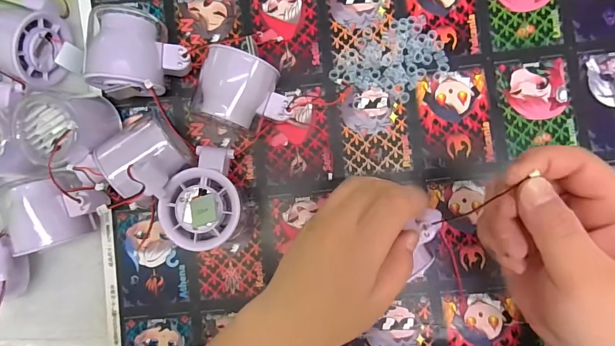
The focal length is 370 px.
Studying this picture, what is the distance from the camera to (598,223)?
0.632 ft

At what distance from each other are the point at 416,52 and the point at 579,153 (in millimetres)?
162

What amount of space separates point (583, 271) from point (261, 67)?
0.231 m

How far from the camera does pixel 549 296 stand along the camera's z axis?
0.195m

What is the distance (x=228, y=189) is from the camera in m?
0.272

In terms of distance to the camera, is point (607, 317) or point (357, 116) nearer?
point (607, 317)

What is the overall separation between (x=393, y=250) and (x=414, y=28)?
0.193 meters

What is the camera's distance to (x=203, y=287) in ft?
1.040

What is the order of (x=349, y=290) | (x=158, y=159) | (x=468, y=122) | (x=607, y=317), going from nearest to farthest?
(x=607, y=317) → (x=349, y=290) → (x=158, y=159) → (x=468, y=122)

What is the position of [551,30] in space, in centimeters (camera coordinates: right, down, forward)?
(20.3, -11.8, 32.2)

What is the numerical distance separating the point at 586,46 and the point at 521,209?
21.0cm

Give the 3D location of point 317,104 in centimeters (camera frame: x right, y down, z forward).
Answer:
(0.8, -5.9, 32.5)

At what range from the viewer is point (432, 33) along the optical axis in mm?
323

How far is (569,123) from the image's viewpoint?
0.315m

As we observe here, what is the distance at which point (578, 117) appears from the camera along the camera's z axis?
31.6cm

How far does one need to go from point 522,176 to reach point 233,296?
0.234m

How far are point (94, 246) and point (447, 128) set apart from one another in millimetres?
321

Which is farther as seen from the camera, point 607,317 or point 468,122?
point 468,122

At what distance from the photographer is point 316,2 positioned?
33.1cm

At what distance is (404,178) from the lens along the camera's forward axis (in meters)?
0.318

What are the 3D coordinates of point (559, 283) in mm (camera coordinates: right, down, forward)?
(123, 54, 187)

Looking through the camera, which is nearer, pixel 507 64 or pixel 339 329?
pixel 339 329

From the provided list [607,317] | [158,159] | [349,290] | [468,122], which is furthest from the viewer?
[468,122]
